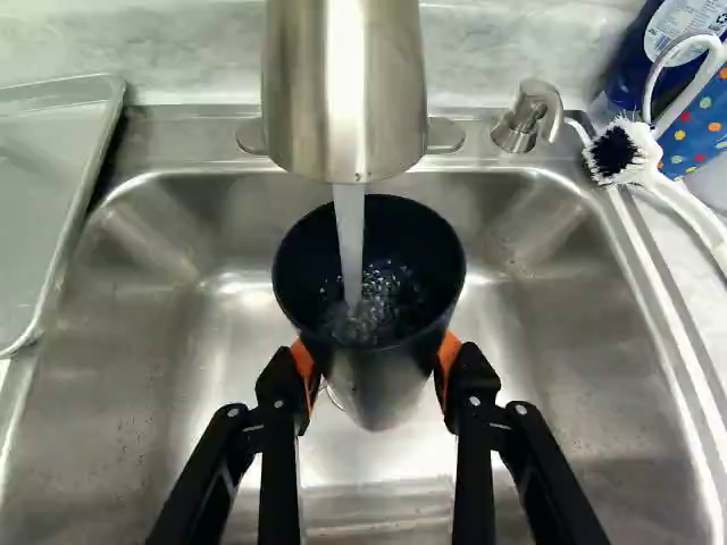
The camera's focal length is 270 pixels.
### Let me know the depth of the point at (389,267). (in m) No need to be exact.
About 0.15 m from the camera.

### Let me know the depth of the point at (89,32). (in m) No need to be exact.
About 0.26 m from the camera.

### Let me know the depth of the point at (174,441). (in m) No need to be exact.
About 0.34 m from the camera.

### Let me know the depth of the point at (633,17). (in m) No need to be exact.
About 0.29 m from the camera.

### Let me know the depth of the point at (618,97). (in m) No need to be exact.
About 0.32 m from the camera.

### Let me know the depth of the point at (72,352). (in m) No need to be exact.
About 0.23 m from the camera.

